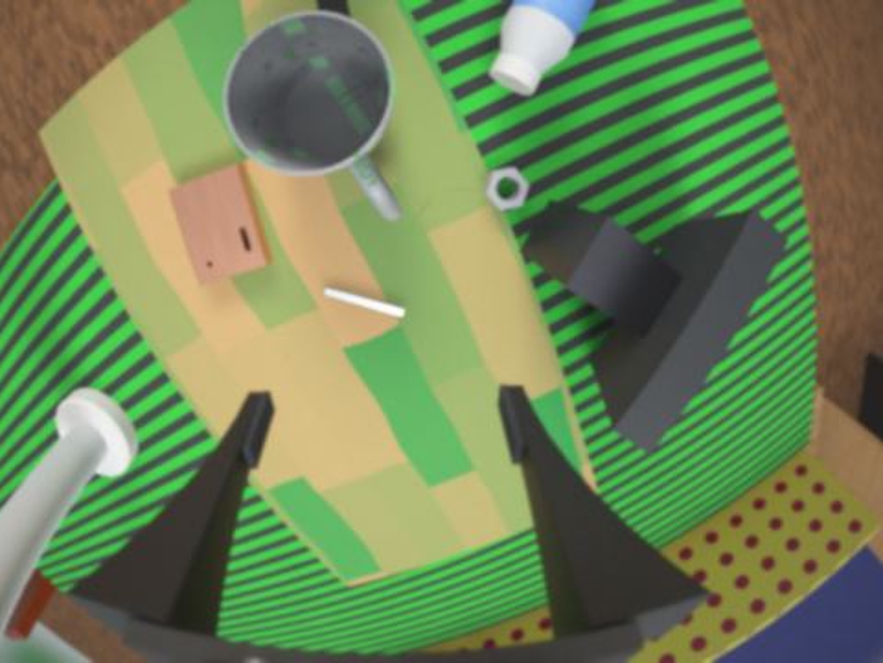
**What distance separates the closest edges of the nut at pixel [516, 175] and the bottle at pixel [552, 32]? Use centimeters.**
5.0

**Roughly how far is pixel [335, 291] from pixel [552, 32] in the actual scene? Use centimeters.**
22.1

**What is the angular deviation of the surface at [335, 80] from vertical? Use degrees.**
90

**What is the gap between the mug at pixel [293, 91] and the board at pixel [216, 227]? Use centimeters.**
3.3

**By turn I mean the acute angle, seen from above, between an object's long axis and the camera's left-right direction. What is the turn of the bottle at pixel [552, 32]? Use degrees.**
62

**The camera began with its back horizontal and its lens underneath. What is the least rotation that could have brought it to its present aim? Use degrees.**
23

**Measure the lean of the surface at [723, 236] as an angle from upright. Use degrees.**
23

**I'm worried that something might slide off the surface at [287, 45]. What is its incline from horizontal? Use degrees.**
88

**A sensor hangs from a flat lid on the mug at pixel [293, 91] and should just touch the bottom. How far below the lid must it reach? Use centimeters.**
8.7

